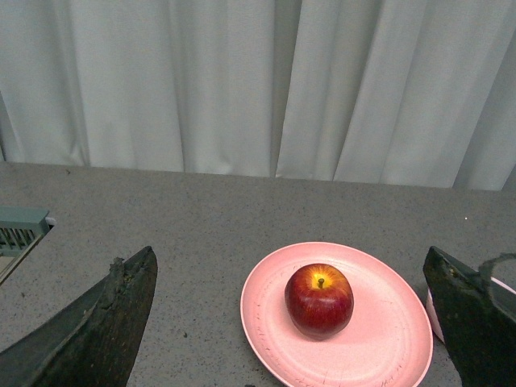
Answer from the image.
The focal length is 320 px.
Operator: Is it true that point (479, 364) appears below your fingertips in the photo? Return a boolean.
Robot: True
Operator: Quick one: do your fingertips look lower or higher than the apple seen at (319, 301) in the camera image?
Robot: Higher
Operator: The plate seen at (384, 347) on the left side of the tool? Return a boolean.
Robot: False
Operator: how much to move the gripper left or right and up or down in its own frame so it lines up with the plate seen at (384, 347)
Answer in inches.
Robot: Right: 5.5 in / down: 10.7 in
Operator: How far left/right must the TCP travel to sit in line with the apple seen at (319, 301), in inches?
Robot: Right: 2.2 in
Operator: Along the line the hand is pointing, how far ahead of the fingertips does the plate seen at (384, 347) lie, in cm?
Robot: ~15.8 cm
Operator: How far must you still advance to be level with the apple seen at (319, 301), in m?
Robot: ~0.163 m
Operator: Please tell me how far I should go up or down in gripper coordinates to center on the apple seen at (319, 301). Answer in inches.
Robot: Down: 7.9 in
